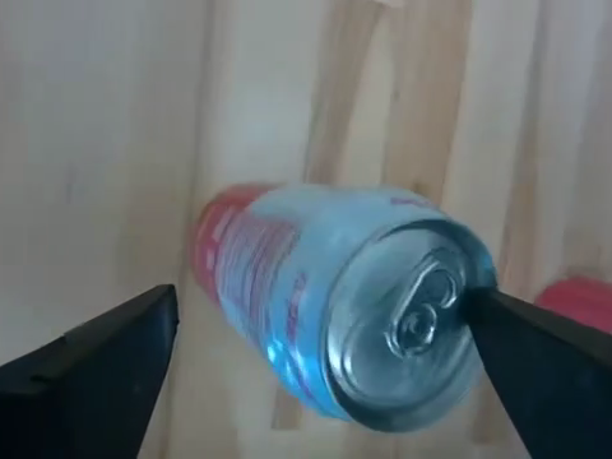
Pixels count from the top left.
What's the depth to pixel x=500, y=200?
10.1 inches.
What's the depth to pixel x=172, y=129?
7.8 inches.
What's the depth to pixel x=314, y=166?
8.7 inches.
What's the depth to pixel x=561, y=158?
10.4 inches.
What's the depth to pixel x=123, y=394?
2.9 inches.
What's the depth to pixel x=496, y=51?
9.6 inches.
